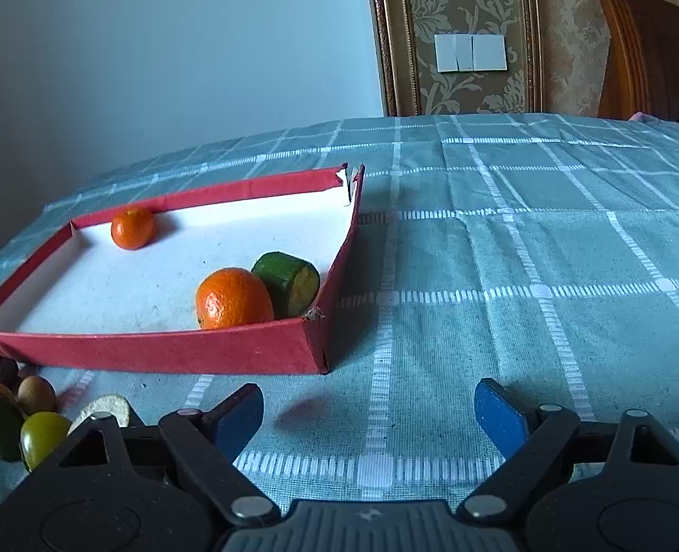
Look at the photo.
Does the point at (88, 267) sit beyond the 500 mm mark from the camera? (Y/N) N
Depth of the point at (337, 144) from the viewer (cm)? 51.4 cm
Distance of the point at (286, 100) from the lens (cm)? 84.7 cm
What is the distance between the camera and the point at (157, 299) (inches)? 10.4 in
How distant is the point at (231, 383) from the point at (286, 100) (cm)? 80.5 cm
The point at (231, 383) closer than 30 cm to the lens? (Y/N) Y
